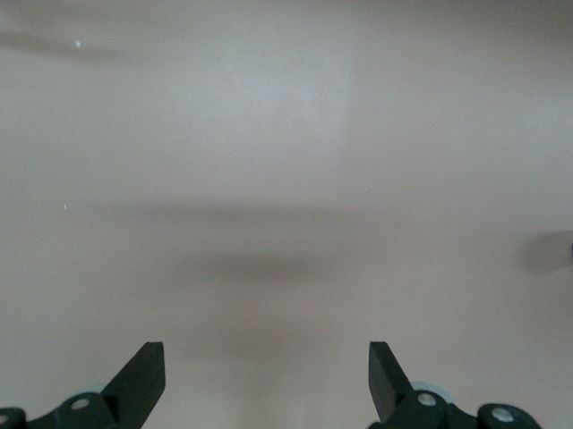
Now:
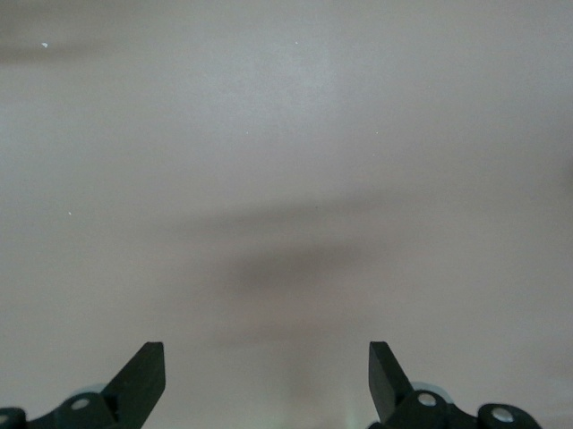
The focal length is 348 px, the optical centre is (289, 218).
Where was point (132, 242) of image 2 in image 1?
[124, 245]
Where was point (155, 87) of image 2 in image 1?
[178, 105]
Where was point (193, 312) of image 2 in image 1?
[170, 321]
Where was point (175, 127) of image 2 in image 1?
[190, 145]
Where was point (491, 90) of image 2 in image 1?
[472, 168]
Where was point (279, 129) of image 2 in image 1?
[287, 166]
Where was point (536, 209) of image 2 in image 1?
[492, 275]
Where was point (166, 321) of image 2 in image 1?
[142, 326]
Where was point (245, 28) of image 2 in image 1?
[274, 70]
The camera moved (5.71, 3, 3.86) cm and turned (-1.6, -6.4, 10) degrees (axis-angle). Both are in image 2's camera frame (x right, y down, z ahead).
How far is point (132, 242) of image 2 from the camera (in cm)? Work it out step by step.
Same point in image 1: (124, 245)
Lens distortion: small
Without the rotation = (124, 245) rotated by (1.6, 6.4, -10) degrees = (176, 258)
Disparity in x = 176 - 132 = 44 px
Pixels from centre = 176 - 289 = -113 px
Depth = (focal length × move right - pixels from centre × move ahead) / disparity = (348 × 5.71 - (-113) × 3.86) / 44 = (1987.08 - (-436.18)) / 44 = 2423.26 / 44 = 55.1 cm
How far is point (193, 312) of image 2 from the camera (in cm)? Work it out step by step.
Same point in image 1: (170, 321)
Lens distortion: small
Without the rotation = (170, 321) rotated by (1.6, 6.4, -10) degrees = (230, 323)
Disparity in x = 230 - 193 = 37 px
Pixels from centre = 230 - 289 = -59 px
Depth = (focal length × move right - pixels from centre × move ahead) / disparity = (348 × 5.71 - (-59) × 3.86) / 37 = (1987.08 - (-227.74)) / 37 = 2214.82 / 37 = 59.9 cm
